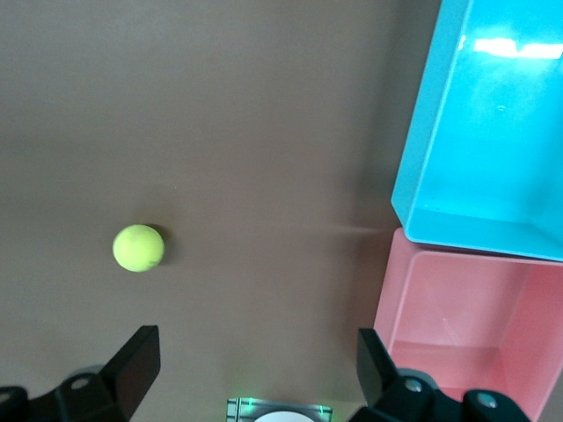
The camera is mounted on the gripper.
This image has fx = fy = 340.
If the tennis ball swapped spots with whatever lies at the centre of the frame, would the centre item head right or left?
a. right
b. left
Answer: b. left
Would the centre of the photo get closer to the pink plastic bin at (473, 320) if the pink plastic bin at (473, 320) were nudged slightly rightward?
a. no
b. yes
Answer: a. no
